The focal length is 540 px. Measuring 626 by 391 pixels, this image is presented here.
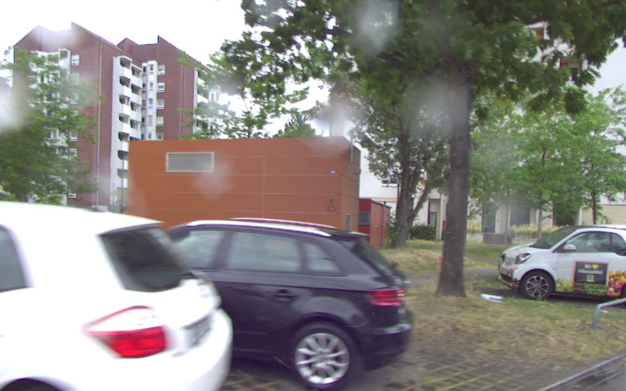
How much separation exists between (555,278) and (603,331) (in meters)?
3.53

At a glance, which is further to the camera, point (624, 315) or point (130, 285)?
point (624, 315)

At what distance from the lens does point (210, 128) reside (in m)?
23.8

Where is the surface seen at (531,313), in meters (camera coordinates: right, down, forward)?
(3.18, 1.67, 8.21)

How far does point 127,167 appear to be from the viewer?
18103 mm

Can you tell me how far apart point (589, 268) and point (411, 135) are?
733 centimetres

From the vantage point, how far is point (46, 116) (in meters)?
24.9

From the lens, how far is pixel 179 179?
17.7 metres

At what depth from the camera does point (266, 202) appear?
55.6 feet

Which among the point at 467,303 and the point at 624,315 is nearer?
the point at 467,303

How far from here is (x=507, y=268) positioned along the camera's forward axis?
12.3m

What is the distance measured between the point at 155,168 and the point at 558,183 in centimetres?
1594

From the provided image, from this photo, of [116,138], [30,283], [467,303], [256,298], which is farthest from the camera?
[116,138]

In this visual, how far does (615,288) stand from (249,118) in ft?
43.5

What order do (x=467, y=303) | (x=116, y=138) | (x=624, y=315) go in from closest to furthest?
(x=467, y=303)
(x=624, y=315)
(x=116, y=138)

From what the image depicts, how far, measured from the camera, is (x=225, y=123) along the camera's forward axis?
22299 millimetres

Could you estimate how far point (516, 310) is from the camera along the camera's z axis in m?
8.31

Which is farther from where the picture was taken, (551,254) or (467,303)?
(551,254)

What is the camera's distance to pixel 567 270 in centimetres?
1133

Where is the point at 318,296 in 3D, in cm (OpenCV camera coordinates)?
(5, 87, 480)

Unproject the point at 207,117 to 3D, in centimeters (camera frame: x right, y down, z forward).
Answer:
(-451, -320, 2301)

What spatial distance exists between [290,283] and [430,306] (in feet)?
12.9

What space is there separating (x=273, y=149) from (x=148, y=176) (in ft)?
14.8
